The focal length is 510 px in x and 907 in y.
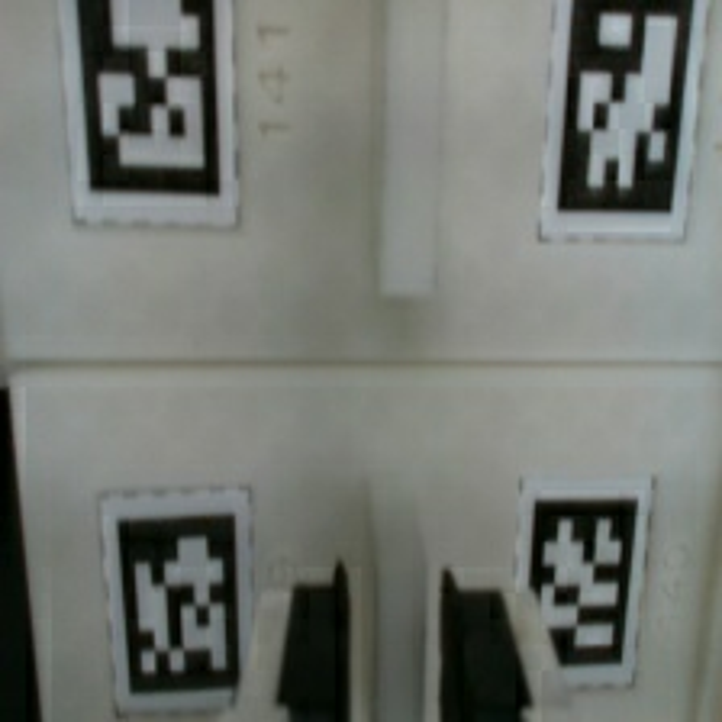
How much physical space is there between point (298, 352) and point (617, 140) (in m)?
0.056

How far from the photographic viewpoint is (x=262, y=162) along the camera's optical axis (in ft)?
0.264

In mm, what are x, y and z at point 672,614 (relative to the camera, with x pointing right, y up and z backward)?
(61, -29, -101)

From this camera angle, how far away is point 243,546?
91 mm

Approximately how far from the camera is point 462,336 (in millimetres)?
88

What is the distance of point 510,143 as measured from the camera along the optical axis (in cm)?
8.3

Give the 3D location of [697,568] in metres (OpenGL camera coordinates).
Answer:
(0.065, -0.024, -0.100)

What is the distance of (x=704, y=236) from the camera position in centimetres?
8.8

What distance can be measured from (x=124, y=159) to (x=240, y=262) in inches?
0.76

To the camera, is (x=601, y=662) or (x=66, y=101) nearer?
(x=66, y=101)

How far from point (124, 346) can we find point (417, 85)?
54 millimetres

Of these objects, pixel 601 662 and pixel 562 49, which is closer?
pixel 562 49

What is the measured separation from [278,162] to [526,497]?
2.19 inches

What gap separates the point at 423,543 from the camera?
7.8 centimetres

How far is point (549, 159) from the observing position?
0.084m

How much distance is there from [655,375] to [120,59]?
9.4cm

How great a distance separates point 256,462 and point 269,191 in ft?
0.087

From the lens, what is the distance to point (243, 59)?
0.078 meters

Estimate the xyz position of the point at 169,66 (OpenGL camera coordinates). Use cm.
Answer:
(-3.0, 2.5, -7.7)

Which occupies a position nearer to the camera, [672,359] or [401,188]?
[401,188]

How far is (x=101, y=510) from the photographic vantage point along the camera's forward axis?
0.088 m
